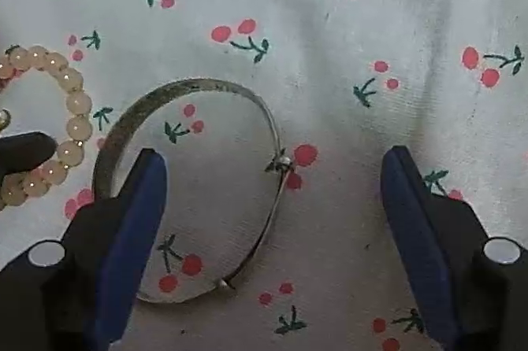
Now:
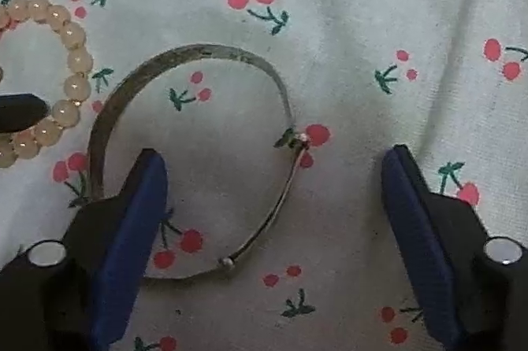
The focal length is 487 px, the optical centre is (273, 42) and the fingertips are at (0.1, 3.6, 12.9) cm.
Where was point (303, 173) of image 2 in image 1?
[292, 194]
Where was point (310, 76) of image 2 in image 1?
[292, 100]
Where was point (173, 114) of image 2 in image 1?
[169, 146]
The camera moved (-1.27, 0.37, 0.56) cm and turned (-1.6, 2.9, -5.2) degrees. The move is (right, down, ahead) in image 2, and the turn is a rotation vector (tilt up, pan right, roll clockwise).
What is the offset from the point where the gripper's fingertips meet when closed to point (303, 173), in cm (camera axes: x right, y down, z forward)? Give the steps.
Same point in image 1: (292, 194)
Lens distortion: small
Corrected for the turn = (292, 194) rotated by (1.6, -2.9, 5.2) degrees = (254, 179)
Disparity in x = 254 − 303 = -49 px
Pixels from centre = 254 − 273 = -19 px
Depth = (focal length × move right − pixels from centre × move ahead) / disparity = (487 × (-1.27) − (-19) × 0.56) / (-49) = (-618.49 − (-10.64)) / (-49) = -607.85 / (-49) = 12.4 cm
Right of the camera = (x − centre x) × depth / focal length = (303 − 273) × 12.4 / 487 = 0.8 cm
Down from the camera = (y − centre y) × depth / focal length = (173 − 42) × 12.4 / 487 = 3.3 cm
From the fingertips = (right, down, depth) − fingertips = (0.8, 3.3, 12.4) − (0.1, 3.6, 12.9) = (0.7, -0.3, -0.5) cm
Between the fingers? yes
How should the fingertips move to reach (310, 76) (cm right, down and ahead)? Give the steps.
Same point in image 1: (292, 100)
Lens distortion: small
Corrected for the turn = (292, 100) rotated by (1.6, -2.9, 5.2) degrees = (263, 87)
Disparity in x = 263 − 310 = -47 px
Pixels from centre = 263 − 273 = -10 px
Depth = (focal length × move right − pixels from centre × move ahead) / disparity = (487 × (-1.27) − (-10) × 0.56) / (-47) = (-618.49 − (-5.6)) / (-47) = -612.89 / (-47) = 13.0 cm
Right of the camera = (x − centre x) × depth / focal length = (310 − 273) × 13.0 / 487 = 1.0 cm
Down from the camera = (y − centre y) × depth / focal length = (76 − 42) × 13.0 / 487 = 0.9 cm
From the fingertips = (right, down, depth) − fingertips = (1.0, 0.9, 13.0) − (0.1, 3.6, 12.9) = (0.9, -2.7, 0.1) cm
Between the fingers? no
